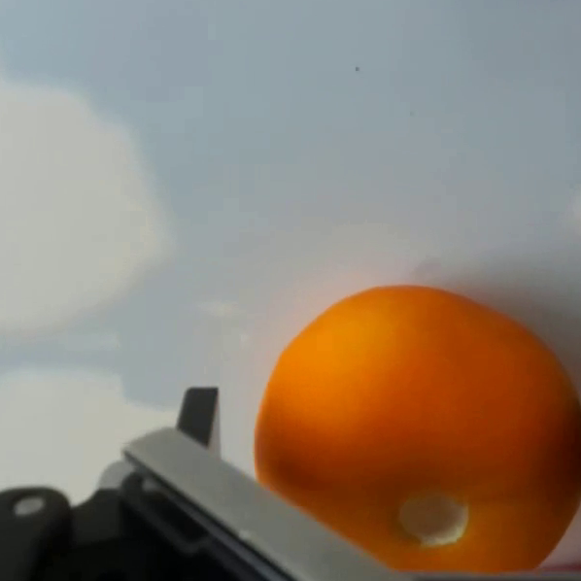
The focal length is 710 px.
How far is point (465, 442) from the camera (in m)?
0.148
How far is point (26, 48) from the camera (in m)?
0.171
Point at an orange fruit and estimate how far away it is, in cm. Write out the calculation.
Pixel: (421, 381)
Edge pixels: (288, 345), (573, 516)
Span in the image = √((573 − 288)² + (516 − 345)²) = 332 px
Actual span ≈ 7.4 cm
Depth = focal length × actual span / span in the image = 710 × 7.4 / 332 = 15.8 cm
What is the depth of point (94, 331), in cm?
19.8
